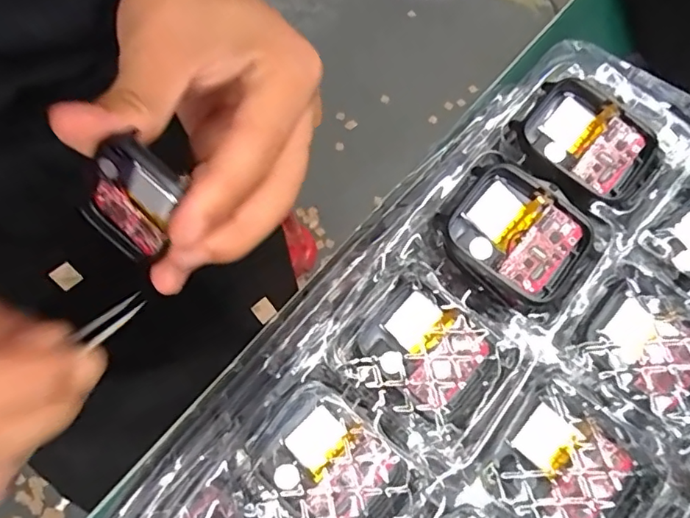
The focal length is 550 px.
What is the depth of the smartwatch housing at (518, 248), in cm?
18.3
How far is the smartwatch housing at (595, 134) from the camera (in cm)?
19.5
